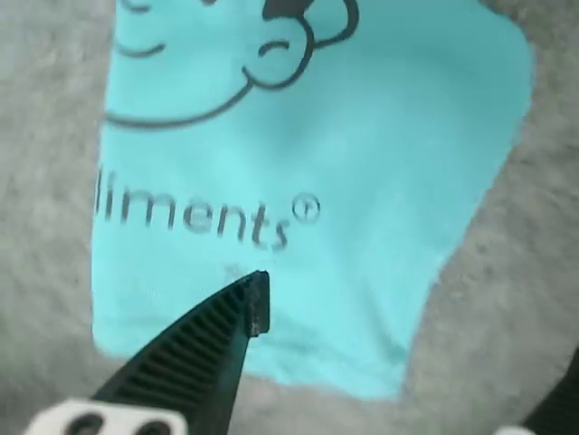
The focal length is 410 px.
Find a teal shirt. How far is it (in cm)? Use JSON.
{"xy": [320, 144], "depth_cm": 17.9}
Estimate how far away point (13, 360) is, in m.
0.235
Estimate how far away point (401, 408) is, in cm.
23.4
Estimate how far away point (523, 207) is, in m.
0.185
